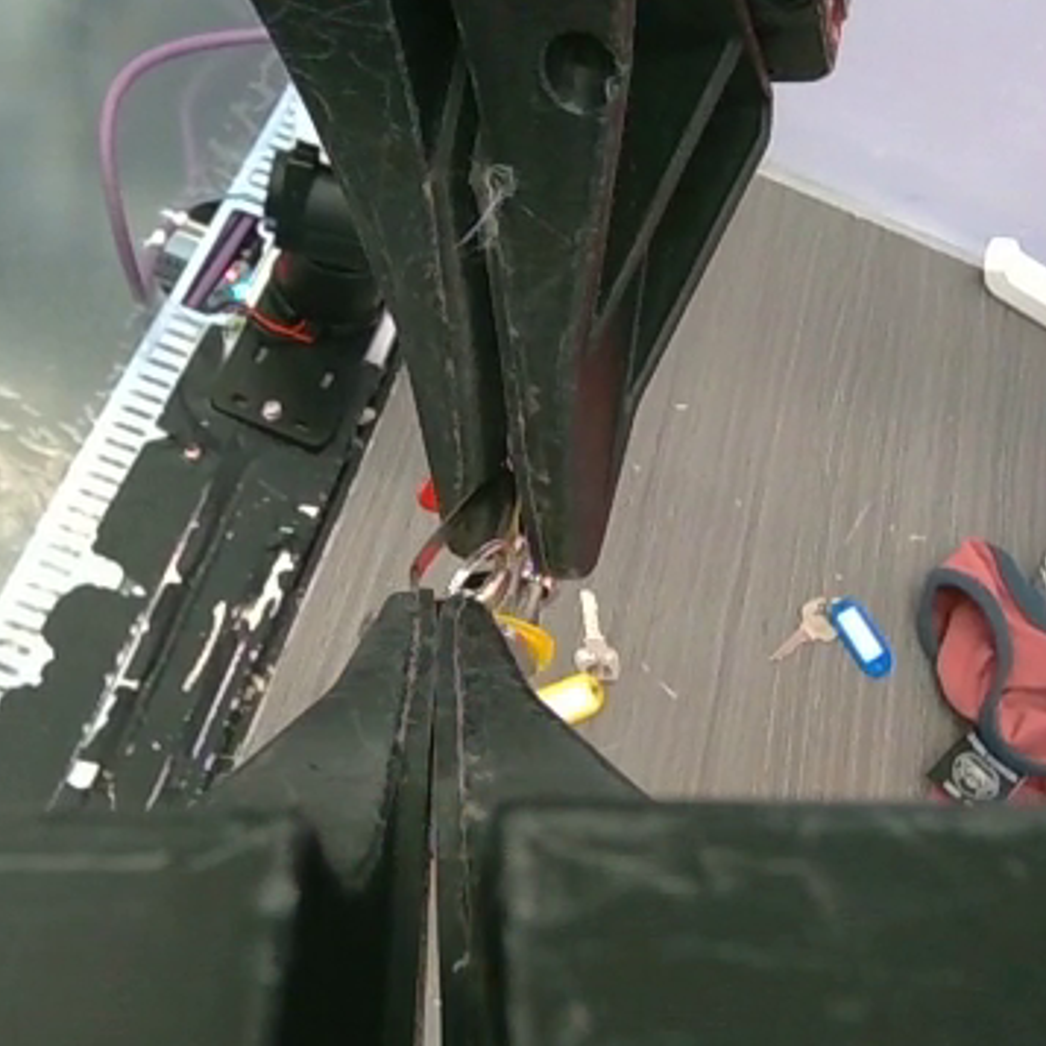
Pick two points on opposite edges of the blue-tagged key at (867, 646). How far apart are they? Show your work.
Physical span ≈ 4.9 cm
Opposite edges: (835, 600), (886, 672)
Span in the image = √((886 − 835)² + (672 − 600)²) = 88 px
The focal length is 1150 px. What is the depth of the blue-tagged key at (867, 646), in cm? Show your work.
Distance = focal length × physical span / span in the image = 1150 × 4.9 / 88 = 64.0 cm
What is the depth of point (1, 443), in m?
0.595
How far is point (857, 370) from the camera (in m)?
0.757
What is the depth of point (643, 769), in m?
0.599
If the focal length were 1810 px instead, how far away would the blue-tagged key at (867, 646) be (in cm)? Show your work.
Distance = focal length × physical span / span in the image = 1810 × 4.9 / 88 = 100.8 cm
